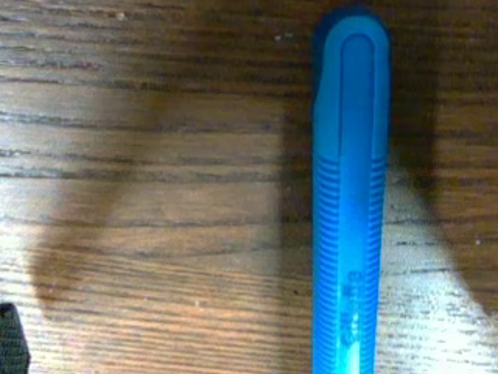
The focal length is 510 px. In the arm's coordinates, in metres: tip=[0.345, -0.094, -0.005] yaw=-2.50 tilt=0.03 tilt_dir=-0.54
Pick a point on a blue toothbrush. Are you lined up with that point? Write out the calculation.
Blue toothbrush: pixel (350, 38)
Going straight down, the gripper lands at: (268, 307)
Error right in the picture ~ 0.011 m
Error up in the picture ~ 0.055 m
Picture right, in the arm's axes = (cos(yaw), sin(yaw)) = (cos(-2.50), sin(-2.50)) = (-0.801, -0.598)
Picture up, in the arm's axes = (-sin(yaw), cos(yaw)) = (0.598, -0.801)
Move = error right * picture right + error up * picture up = 0.011 * (-0.801, -0.598) + 0.055 * (0.598, -0.801) = (0.024, -0.051) m
Target = tip + move = (0.345, -0.094) + (0.024, -0.051) = (0.369, -0.145) m
Distance to move = sqrt(0.024**2 + (-0.051)**2) = 0.056 m
Lined up (within 0.02 m)? 0.056 >= 0.02, so no
